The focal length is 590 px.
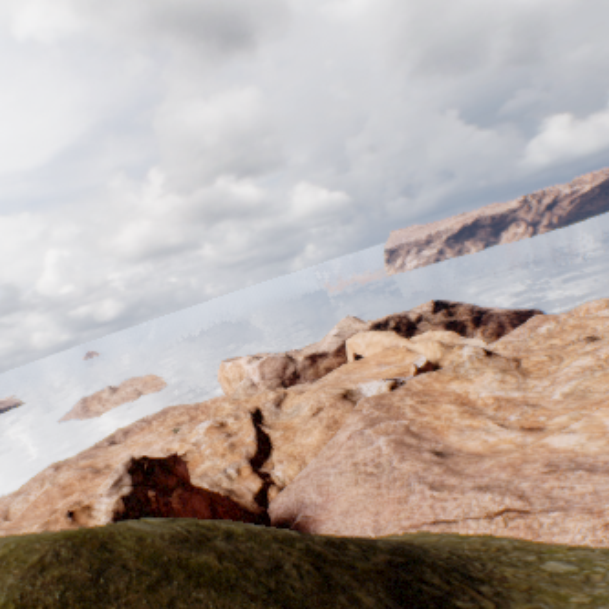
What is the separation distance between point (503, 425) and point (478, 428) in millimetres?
1617

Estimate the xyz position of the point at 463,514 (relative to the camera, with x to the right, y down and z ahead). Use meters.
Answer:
(7.52, 10.50, 29.46)

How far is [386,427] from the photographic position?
42.7 m

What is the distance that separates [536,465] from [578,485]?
3.60 m

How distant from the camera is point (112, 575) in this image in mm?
11720

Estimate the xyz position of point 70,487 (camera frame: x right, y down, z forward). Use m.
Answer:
(-19.46, 15.45, 45.19)

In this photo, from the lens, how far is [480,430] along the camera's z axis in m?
40.7

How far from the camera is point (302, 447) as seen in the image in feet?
167

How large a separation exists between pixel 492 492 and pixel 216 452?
29.1 meters

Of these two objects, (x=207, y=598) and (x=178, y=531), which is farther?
(x=178, y=531)

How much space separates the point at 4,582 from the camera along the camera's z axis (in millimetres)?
10981

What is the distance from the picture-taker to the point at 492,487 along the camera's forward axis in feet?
99.4

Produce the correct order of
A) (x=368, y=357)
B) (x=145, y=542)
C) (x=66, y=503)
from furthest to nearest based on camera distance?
(x=368, y=357) > (x=66, y=503) > (x=145, y=542)

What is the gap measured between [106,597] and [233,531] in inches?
207

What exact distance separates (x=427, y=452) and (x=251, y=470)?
16009 mm

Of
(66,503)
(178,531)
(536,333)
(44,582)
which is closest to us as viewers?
(44,582)

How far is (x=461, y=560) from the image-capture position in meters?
20.5

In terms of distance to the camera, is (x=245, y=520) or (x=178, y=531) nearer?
(x=178, y=531)

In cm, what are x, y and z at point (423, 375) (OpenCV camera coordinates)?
(1040, 699, 5552)

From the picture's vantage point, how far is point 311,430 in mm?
53117

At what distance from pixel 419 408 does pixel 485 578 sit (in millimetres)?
28171

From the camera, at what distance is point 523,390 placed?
157 ft
